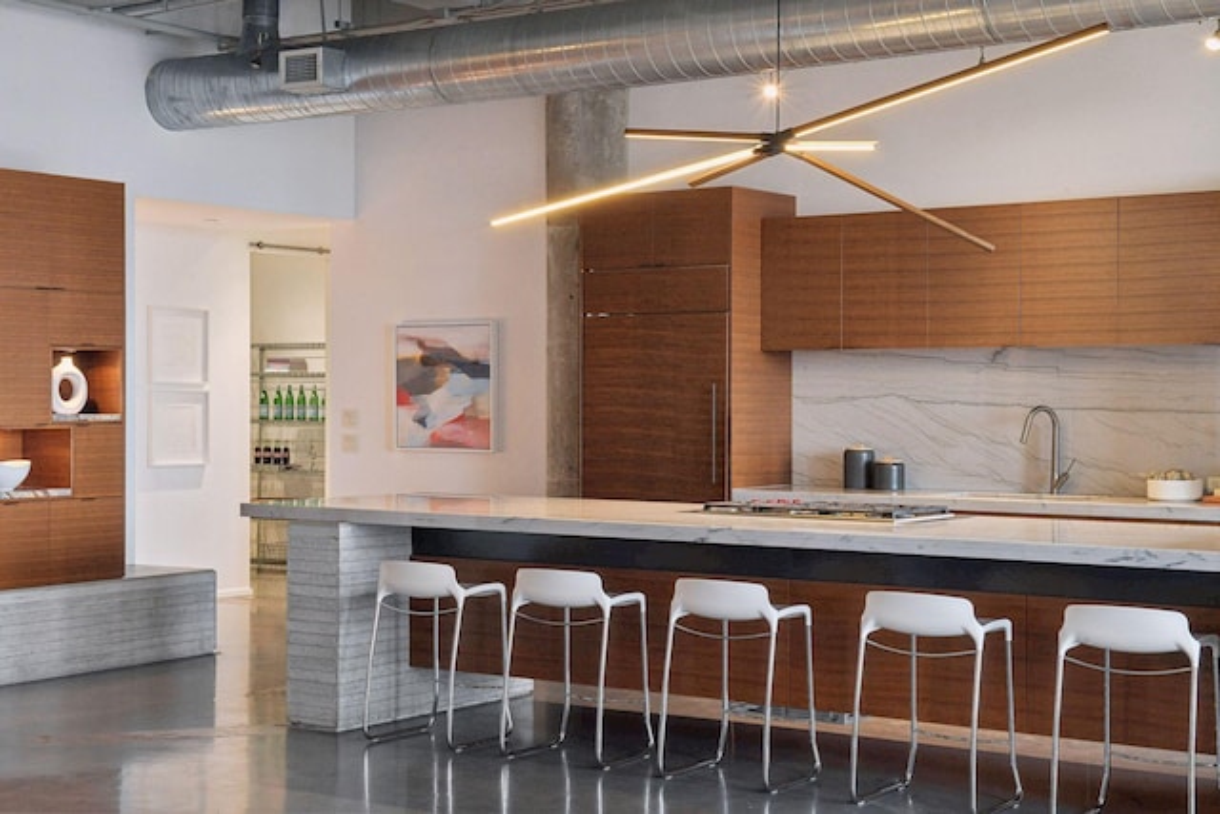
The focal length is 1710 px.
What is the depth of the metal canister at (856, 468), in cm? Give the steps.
Edges: (858, 446), (858, 490)
Real size ≈ 23.4 cm
Apparent size = 490 − 446 = 44 px
Depth = focal length × real size ÷ apparent size = 1710 × 23.4 ÷ 44 = 909.4 cm
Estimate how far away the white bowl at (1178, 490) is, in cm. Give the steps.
Edges: (1145, 490), (1203, 490)
Real size ≈ 27.0 cm
Apparent size = 1203 − 1145 = 58 px
Depth = focal length × real size ÷ apparent size = 1710 × 27.0 ÷ 58 = 796.0 cm
